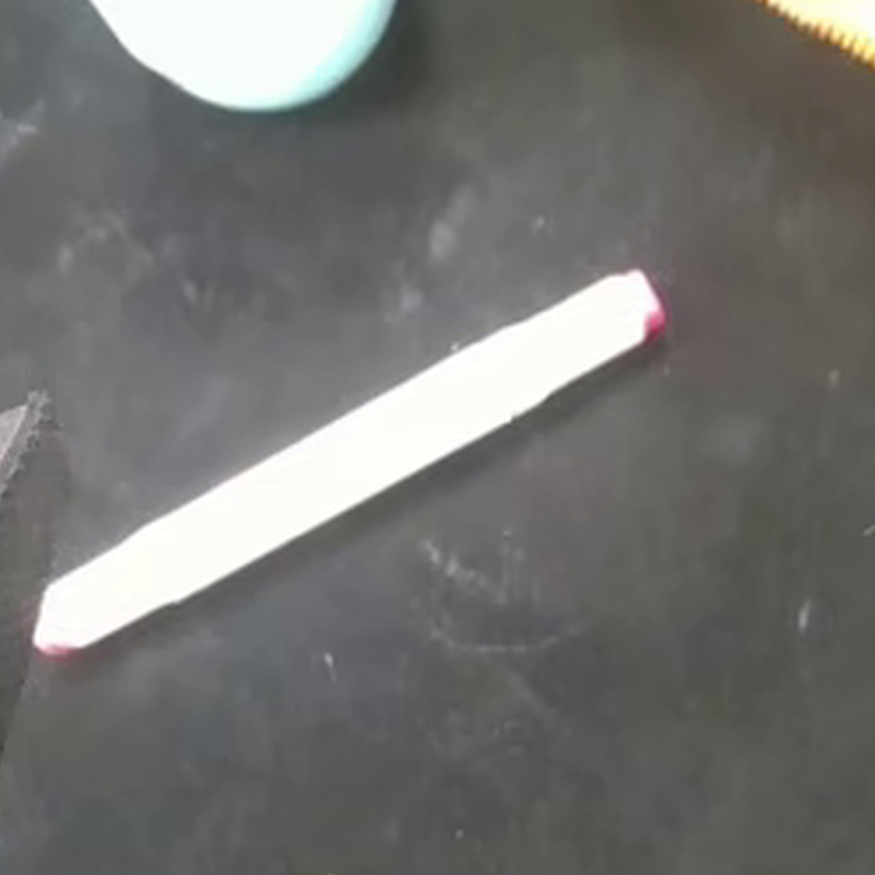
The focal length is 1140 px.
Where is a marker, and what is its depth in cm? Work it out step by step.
Pixel: (278, 498)
Opposite edges: (322, 427), (363, 500)
Size in pixels = sqrt((363 - 322)^2 + (500 - 427)^2) = 84 px
True size ≈ 1.9 cm
Depth = focal length * true size / size in pixels = 1140 * 1.9 / 84 = 25.8 cm
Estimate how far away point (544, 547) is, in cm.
24.6
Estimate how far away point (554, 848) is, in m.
0.231
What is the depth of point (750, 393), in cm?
24.3
